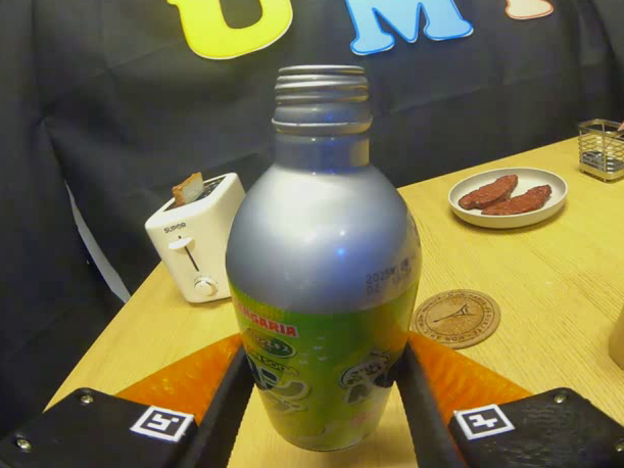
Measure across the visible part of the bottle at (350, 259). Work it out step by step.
Physical size ≈ 5.8 cm
Edges: (227, 259), (420, 259)
Size in the image = 420 − 227 = 193 px
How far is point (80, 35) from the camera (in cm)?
59.6
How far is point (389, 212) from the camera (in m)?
0.095
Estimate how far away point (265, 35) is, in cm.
66.3
